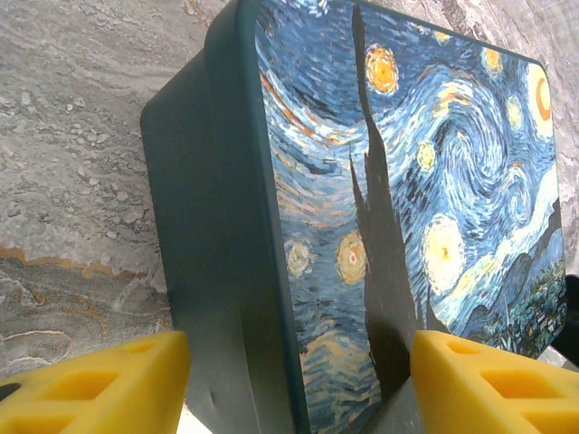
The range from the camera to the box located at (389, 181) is 3.5 in.
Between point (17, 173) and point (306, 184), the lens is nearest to point (306, 184).
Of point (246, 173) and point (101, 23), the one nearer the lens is point (246, 173).
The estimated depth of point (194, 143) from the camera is 3.3 in.
